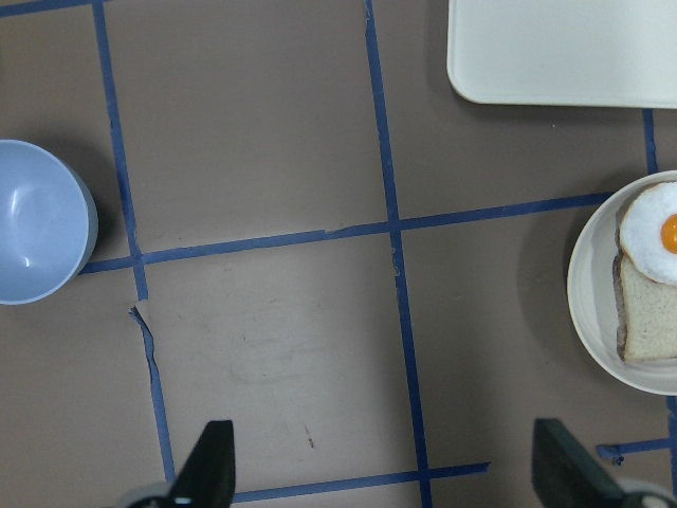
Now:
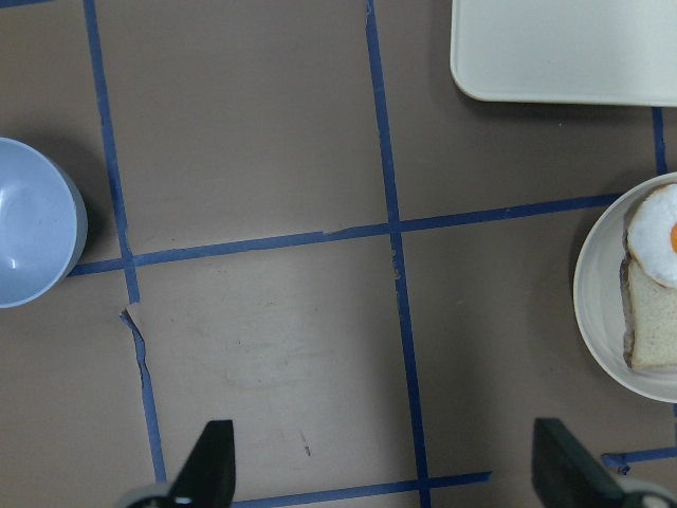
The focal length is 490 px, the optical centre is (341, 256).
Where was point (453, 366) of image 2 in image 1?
[451, 360]
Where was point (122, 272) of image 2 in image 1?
[131, 270]
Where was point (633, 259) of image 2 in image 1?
[625, 256]
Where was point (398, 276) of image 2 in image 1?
[397, 273]
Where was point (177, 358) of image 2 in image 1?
[184, 353]
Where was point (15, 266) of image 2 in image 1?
[28, 264]
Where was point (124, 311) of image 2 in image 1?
[133, 308]
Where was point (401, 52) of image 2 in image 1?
[400, 56]
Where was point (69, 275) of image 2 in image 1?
[80, 273]
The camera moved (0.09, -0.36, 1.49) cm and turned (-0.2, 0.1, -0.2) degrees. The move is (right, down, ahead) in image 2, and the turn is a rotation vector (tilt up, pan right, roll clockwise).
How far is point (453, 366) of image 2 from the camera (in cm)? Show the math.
In image 1: (451, 360)
Lens distortion: small
With the camera's turn undone = (451, 360) rotated by (0.2, -0.1, 0.2) degrees = (450, 359)
Shift in y = 359 - 366 = -7 px, too small to triangulate
Depth ≈ 44.5 cm
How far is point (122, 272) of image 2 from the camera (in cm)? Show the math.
In image 1: (131, 270)
Lens distortion: small
With the camera's turn undone = (131, 270) rotated by (0.2, -0.1, 0.2) degrees = (130, 268)
Shift in x = 130 - 122 = 8 px, too small to triangulate
Depth ≈ 44.1 cm
